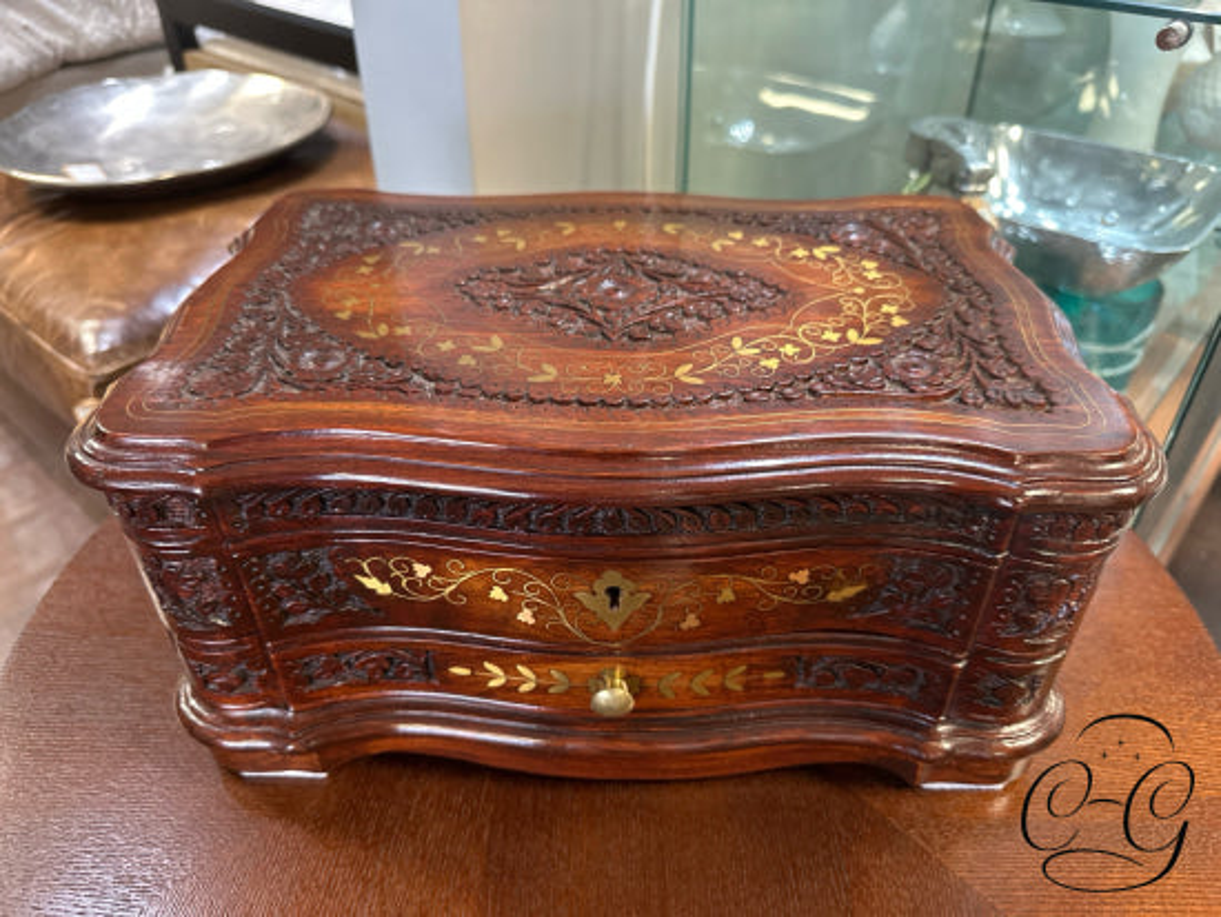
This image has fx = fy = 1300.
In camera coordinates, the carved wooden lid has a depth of 0.434 m.
